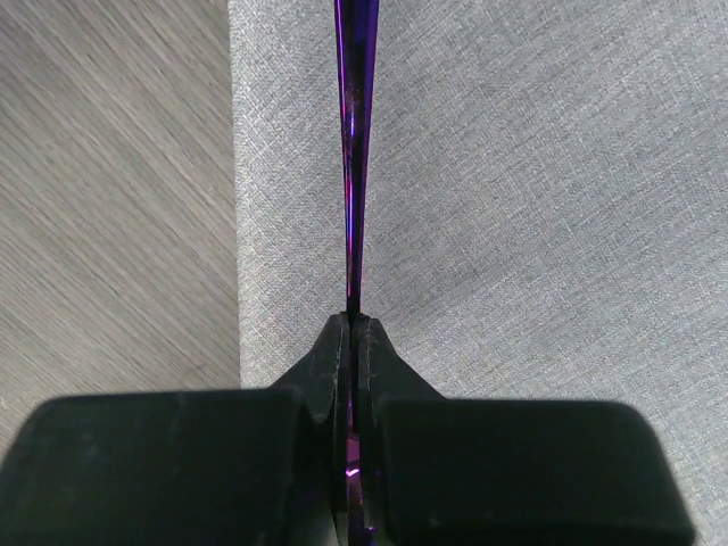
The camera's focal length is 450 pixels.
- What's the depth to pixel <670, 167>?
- The estimated depth of pixel <670, 167> from the camera is 14.7 cm.
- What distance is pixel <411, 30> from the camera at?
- In this image, the depth of pixel <411, 30> is roughly 13.4 cm.
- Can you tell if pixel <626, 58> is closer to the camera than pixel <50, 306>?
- Yes
